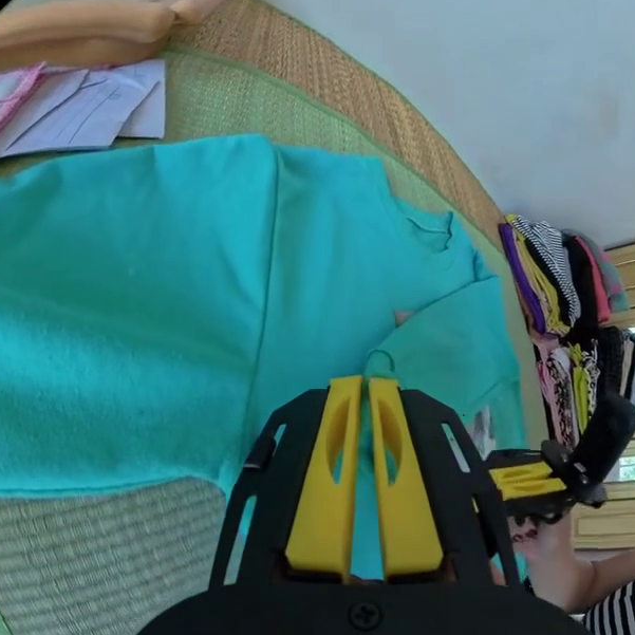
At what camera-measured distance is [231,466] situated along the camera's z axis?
0.627 ft

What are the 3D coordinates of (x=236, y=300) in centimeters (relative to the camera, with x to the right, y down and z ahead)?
(-6.8, -1.6, 24.9)

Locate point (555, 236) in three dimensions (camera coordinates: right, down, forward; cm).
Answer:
(113.6, -48.1, 117.5)

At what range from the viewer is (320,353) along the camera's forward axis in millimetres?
293

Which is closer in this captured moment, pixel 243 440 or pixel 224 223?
pixel 243 440

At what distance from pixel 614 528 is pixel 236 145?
125.89 inches

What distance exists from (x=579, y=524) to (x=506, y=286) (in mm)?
2363

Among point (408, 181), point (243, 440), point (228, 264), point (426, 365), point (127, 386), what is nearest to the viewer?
point (127, 386)

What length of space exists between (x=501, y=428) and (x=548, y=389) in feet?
2.434

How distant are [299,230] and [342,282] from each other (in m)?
0.077

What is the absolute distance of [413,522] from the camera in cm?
5.8

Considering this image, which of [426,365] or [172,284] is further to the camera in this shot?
[426,365]

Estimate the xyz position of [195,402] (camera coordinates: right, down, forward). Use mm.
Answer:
(-85, 54, 192)

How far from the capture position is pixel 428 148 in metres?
0.765

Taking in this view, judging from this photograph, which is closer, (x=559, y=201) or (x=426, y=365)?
(x=426, y=365)

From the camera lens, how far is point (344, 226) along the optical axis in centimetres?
38.0

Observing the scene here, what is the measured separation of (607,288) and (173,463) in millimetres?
2223

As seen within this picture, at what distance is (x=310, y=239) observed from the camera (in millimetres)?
329

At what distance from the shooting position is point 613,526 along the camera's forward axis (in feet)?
3.890

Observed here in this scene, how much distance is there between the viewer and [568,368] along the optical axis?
991 millimetres

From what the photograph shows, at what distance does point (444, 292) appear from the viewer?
20.66 inches

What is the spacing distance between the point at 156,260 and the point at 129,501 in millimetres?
176

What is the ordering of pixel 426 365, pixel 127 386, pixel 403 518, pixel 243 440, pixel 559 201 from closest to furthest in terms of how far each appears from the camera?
pixel 403 518 → pixel 127 386 → pixel 243 440 → pixel 426 365 → pixel 559 201
